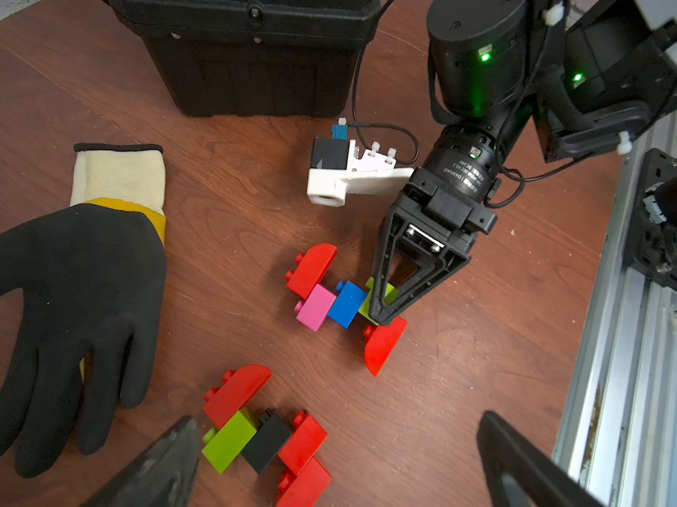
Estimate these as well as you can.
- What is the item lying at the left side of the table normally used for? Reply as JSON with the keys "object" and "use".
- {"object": "work glove", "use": "protecting the hand and improving grip"}
- Figure out whether the spot at (205, 206) or the spot at (635, 60) is nearer the camera.
- The spot at (635, 60), I think.
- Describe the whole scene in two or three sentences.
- A black robot arm with a gripper reaches down to one of two groups of colourful toy bricks on a reddish-brown wooden surface. A black-coated glove with a cream cuff lies to the left, and a black plastic container stands at the top. A metal rail runs along the right side, and another gripper's blurred fingers show at the bottom.
- Which lies at a shorter distance from the camera: the spot at (330, 152) or the spot at (652, 284)?
- It's the spot at (330, 152).
- Please tell me the depth of the black glove at (64, 298) as seen from the camera.
- Roughly 0.22m from the viewpoint.
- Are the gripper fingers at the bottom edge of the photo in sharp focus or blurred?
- They are blurred.
